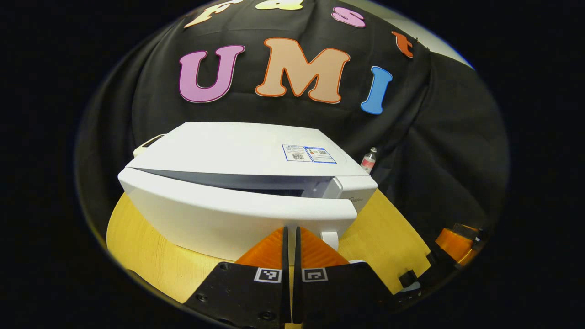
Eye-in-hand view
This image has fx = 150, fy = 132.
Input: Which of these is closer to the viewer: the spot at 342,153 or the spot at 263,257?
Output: The spot at 263,257.
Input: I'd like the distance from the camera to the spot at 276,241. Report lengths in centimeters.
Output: Roughly 11.0 centimeters.
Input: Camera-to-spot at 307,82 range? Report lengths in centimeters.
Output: Roughly 47.3 centimeters.
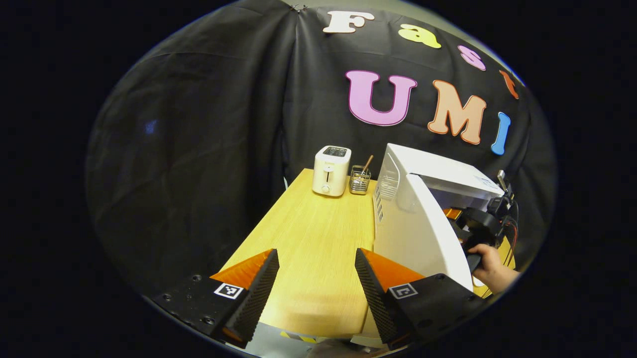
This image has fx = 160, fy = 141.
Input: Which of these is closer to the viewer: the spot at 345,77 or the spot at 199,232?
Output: The spot at 199,232.
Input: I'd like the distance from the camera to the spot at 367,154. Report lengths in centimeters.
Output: Roughly 74.1 centimeters.
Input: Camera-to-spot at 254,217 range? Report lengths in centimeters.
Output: Roughly 65.5 centimeters.
